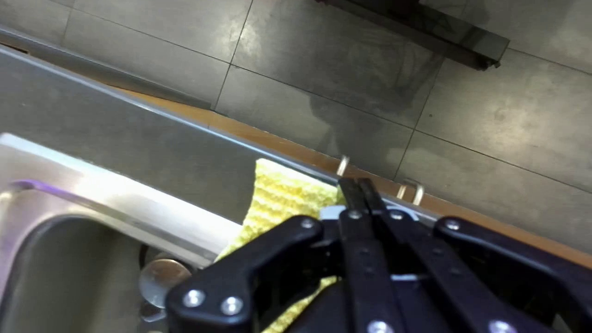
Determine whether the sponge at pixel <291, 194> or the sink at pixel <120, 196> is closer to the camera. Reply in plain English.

The sponge is closest.

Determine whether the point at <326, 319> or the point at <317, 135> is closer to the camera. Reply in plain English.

The point at <326, 319> is closest.

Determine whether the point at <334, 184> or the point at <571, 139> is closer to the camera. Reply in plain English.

The point at <334, 184> is closest.

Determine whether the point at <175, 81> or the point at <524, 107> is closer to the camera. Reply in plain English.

The point at <524, 107> is closest.

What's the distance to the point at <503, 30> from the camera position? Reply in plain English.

Depth: 97.6 centimeters.

